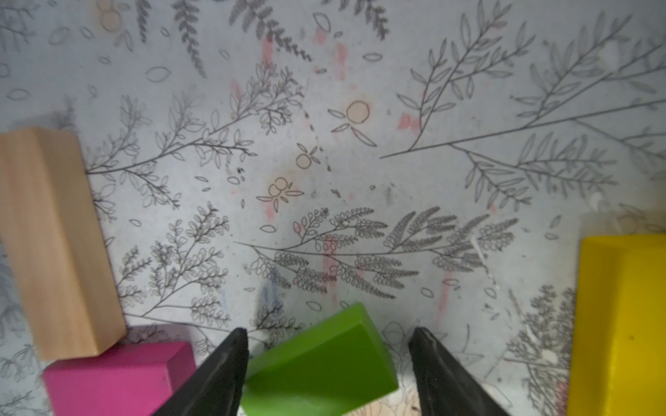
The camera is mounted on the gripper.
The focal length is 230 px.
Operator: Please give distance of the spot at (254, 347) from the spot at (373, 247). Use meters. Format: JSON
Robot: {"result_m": 0.070}
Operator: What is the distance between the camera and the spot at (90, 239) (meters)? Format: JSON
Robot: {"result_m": 0.101}
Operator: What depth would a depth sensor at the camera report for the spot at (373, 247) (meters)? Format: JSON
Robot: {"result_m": 0.097}
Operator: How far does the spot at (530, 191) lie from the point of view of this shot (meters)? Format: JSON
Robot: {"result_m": 0.089}
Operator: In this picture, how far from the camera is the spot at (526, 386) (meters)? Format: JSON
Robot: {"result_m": 0.098}
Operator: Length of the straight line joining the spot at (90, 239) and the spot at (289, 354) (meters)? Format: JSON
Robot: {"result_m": 0.098}
